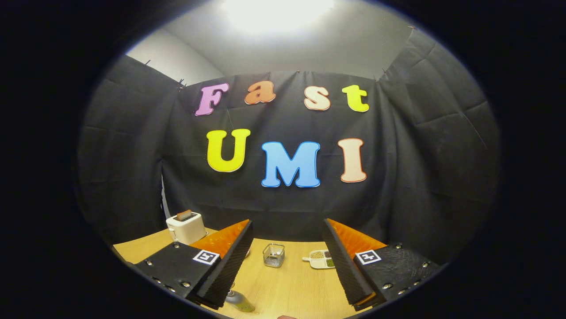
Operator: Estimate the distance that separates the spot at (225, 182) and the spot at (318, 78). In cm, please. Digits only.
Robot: 106.2
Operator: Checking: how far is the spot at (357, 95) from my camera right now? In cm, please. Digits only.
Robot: 84.2
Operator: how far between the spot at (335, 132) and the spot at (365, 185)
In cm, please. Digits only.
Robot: 40.8
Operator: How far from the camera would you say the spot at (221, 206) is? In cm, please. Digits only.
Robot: 82.7
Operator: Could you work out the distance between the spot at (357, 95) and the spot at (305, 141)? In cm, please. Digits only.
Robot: 57.7
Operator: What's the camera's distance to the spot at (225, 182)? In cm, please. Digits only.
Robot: 84.2
